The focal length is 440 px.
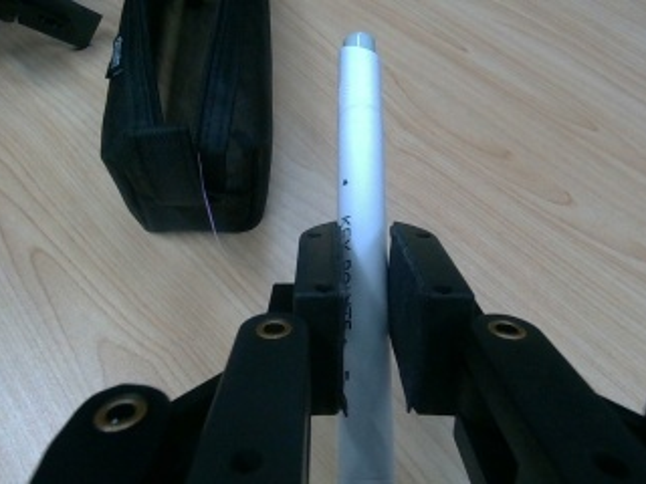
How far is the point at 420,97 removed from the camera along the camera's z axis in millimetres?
272

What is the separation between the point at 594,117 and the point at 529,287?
0.139 metres

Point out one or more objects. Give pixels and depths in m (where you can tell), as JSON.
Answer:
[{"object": "case", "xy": [186, 109]}, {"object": "white pen", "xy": [362, 182], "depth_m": 0.107}]

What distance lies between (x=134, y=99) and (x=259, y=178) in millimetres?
56

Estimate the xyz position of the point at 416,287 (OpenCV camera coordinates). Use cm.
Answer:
(1.7, 0.8, 7.9)

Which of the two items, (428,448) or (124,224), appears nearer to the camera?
(428,448)

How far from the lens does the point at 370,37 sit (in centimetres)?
14.0

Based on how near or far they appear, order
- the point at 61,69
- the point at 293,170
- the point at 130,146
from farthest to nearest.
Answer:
the point at 61,69, the point at 293,170, the point at 130,146

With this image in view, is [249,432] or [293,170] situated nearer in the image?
[249,432]

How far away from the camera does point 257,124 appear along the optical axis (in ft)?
0.574

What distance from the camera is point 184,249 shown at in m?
0.207

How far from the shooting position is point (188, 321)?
0.620ft

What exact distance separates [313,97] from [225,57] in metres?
0.098

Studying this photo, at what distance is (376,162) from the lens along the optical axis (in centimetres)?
11.2

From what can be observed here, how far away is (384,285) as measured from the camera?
0.326ft

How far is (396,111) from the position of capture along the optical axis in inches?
10.40

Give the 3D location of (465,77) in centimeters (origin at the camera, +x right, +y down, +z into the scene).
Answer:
(9.3, -10.7, 28.5)

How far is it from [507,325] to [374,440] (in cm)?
3.7
